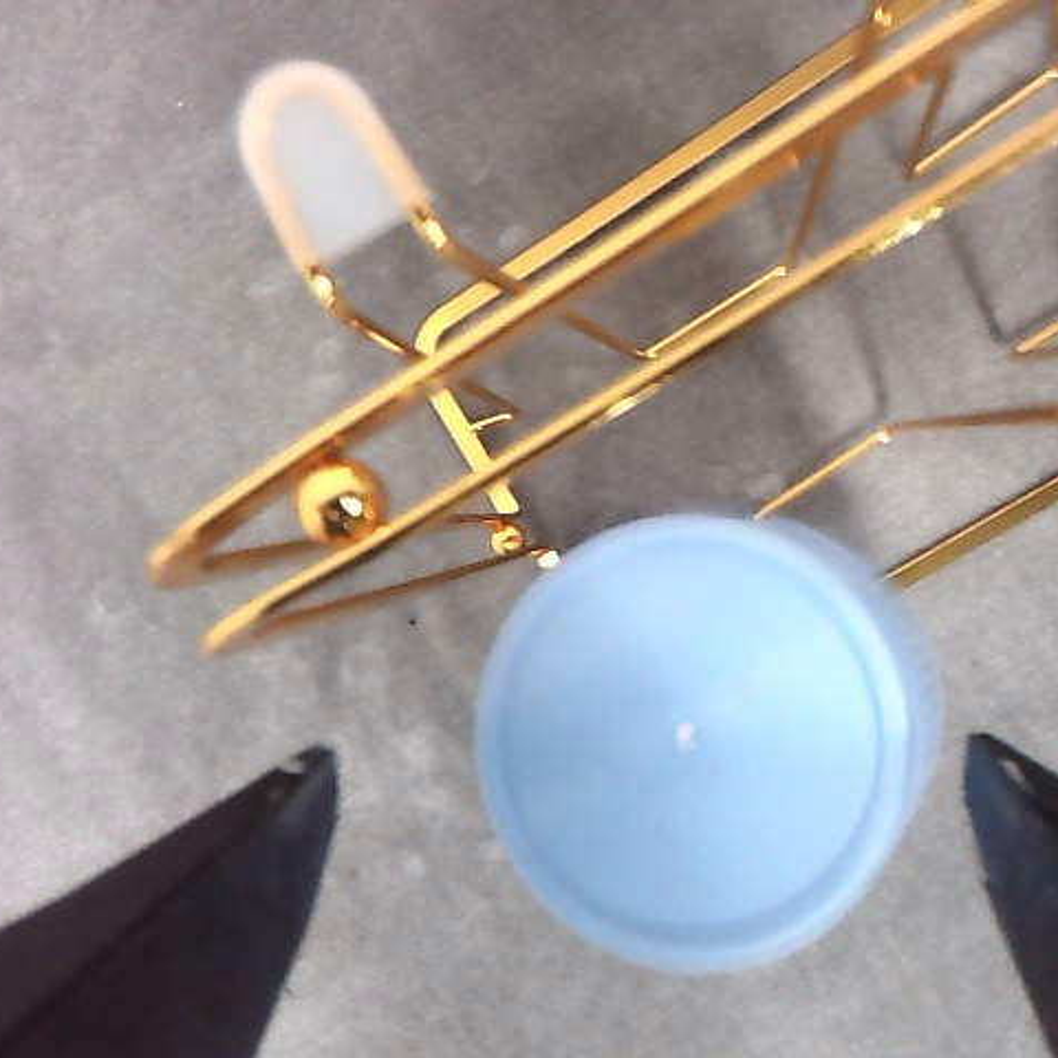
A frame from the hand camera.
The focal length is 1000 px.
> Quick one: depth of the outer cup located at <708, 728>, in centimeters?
13.0
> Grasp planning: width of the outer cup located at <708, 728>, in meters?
0.058
